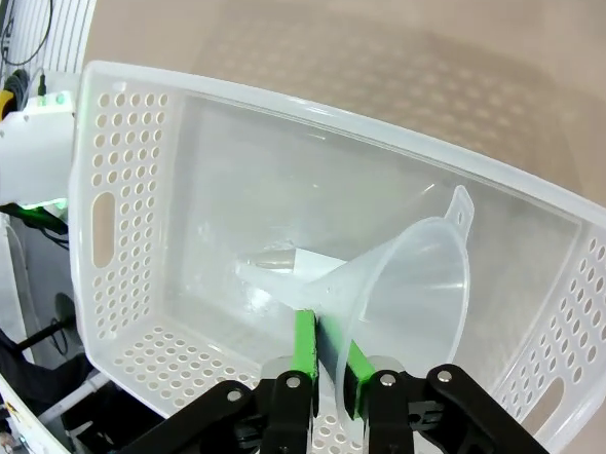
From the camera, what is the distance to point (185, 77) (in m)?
0.144

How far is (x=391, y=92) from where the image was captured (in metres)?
0.185

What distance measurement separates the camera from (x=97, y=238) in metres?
0.218

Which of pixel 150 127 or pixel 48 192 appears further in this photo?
pixel 48 192

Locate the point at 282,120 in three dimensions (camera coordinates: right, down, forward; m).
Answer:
(-0.012, -0.063, 0.213)

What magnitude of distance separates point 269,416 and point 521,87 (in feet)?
0.603

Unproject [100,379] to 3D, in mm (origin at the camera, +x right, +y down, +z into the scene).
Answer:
(-858, 632, 1303)

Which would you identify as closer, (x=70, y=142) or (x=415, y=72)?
(x=415, y=72)

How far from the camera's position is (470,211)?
182 mm

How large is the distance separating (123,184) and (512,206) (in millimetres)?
232

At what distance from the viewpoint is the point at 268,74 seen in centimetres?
20.8

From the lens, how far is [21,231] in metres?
1.839

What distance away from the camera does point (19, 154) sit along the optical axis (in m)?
0.360

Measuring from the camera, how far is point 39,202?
0.441m

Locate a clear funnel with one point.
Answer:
[412, 282]

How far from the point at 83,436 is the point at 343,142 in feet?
7.594

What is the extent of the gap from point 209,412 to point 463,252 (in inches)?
5.59

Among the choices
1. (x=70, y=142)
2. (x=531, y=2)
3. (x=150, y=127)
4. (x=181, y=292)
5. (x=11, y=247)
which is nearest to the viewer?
(x=531, y=2)
